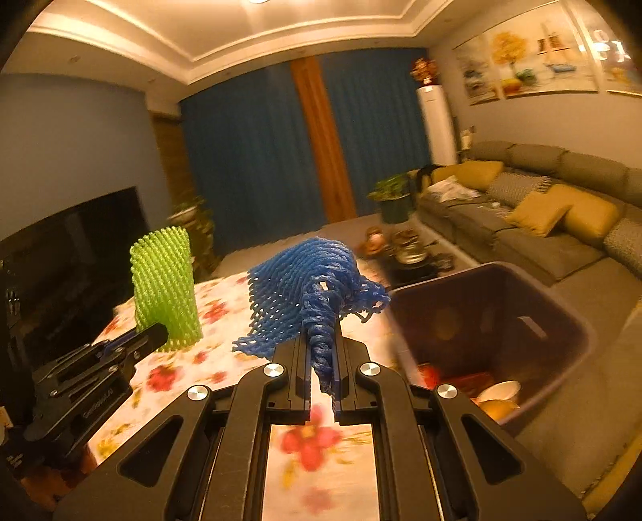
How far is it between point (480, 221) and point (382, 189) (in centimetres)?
78.1

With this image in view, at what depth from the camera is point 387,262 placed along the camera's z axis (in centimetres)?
113.7

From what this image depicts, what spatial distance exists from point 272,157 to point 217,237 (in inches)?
53.24

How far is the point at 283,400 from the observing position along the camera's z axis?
0.227 ft

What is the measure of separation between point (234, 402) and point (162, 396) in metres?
0.365

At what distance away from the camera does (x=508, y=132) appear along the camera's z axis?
1725 millimetres

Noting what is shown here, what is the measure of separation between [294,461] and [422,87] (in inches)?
143.31

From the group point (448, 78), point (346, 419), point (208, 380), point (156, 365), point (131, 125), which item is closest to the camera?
point (346, 419)

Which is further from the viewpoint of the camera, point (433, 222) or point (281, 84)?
point (281, 84)

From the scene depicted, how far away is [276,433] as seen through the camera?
22.7 cm

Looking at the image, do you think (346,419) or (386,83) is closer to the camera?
(346,419)

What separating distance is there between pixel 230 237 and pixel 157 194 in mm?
1360

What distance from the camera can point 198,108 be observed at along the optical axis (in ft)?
8.706

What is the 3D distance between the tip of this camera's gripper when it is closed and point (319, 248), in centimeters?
4.8

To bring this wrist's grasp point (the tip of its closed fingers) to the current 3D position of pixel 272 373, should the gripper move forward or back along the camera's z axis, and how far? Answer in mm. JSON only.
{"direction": "back", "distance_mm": 53}

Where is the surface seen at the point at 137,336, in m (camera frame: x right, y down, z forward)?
(-0.127, 0.052, 0.133)

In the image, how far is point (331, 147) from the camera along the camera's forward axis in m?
2.970

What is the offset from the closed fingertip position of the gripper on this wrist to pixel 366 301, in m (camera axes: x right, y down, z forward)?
(0.025, -0.015, 0.005)

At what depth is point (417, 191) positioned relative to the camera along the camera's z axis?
259.7cm

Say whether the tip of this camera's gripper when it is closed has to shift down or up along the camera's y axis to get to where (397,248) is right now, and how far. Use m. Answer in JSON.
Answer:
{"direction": "up", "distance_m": 0.098}

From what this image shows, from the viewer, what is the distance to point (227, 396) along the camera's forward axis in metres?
0.070

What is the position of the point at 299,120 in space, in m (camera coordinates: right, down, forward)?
(-0.251, -1.837, 2.822)

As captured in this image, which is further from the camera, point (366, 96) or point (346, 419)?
point (366, 96)

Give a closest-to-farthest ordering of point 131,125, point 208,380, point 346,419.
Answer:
point 346,419 < point 208,380 < point 131,125

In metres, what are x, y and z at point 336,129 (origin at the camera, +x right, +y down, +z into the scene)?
(0.225, -1.721, 2.878)

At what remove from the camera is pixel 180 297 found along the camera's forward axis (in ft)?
0.569

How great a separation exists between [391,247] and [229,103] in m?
2.958
